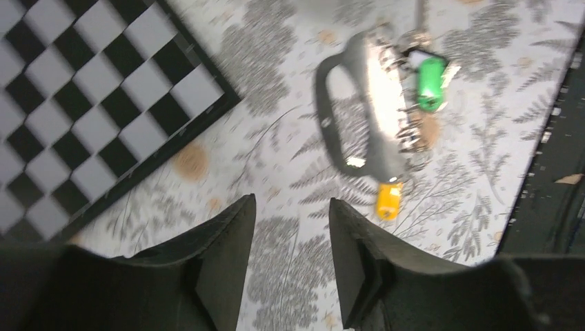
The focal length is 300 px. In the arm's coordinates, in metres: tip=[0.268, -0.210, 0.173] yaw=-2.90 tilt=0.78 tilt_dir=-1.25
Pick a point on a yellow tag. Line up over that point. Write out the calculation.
Yellow tag: at (390, 189)
Spot straight below the gripper: (304, 172)
Offset right in the picture ≈ 0.089 m
Offset up in the picture ≈ -0.017 m
Picture right, in the arm's axes = (cos(yaw), sin(yaw)) = (cos(-2.90), sin(-2.90)) = (-0.971, -0.239)
Picture up, in the arm's axes = (-sin(yaw), cos(yaw)) = (0.239, -0.971)
Move = offset right × picture right + offset up × picture up = 0.089 × (-0.971, -0.239) + (-0.017) × (0.239, -0.971) = (-0.090, -0.005) m
Target = tip + move = (0.268, -0.210) + (-0.090, -0.005) = (0.178, -0.215) m
Length of the move = √((-0.090)² + (-0.005)²) = 0.090 m
Lined up before the move (within 0.02 m)? 0.090 ≥ 0.02, so no
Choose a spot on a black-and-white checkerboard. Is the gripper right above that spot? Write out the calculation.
Black-and-white checkerboard: at (116, 89)
Spot straight below the gripper: (304, 172)
Offset right in the picture ≈ -0.185 m
Offset up in the picture ≈ 0.083 m
Picture right, in the arm's axes = (cos(yaw), sin(yaw)) = (cos(-2.90), sin(-2.90)) = (-0.971, -0.239)
Picture up, in the arm's axes = (-sin(yaw), cos(yaw)) = (0.239, -0.971)
Move = offset right × picture right + offset up × picture up = -0.185 × (-0.971, -0.239) + 0.083 × (0.239, -0.971) = (0.199, -0.036) m
Target = tip + move = (0.268, -0.210) + (0.199, -0.036) = (0.467, -0.246) m
Length of the move = √(0.199² + (-0.036)²) = 0.202 m
Lined up (within 0.02 m)? 0.202 ≥ 0.02, so no
